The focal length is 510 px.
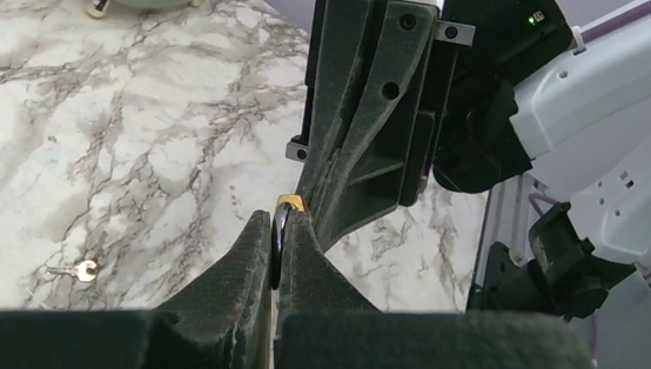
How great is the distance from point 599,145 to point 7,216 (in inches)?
29.81

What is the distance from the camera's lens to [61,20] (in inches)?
20.80

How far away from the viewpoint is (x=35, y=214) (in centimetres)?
37.9

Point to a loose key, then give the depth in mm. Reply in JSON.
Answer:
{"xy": [82, 272], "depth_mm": 369}

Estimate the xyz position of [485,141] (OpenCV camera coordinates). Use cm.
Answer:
(10.8, -2.9, 34.7)

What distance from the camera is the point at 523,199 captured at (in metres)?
0.782

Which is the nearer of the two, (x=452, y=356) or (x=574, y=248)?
(x=452, y=356)

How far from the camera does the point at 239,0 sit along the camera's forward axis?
749 millimetres

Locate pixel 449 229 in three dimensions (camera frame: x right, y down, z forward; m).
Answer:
(0.152, 0.055, 0.636)

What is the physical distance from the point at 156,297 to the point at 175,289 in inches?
0.68

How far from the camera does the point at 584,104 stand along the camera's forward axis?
33.8 centimetres

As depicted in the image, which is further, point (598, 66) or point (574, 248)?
point (574, 248)

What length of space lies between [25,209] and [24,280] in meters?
0.060

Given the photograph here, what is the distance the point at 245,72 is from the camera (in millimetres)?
635

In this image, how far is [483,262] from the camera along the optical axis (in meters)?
0.630

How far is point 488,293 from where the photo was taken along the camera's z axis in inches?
22.99

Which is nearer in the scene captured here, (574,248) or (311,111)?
(311,111)

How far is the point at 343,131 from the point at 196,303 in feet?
0.498
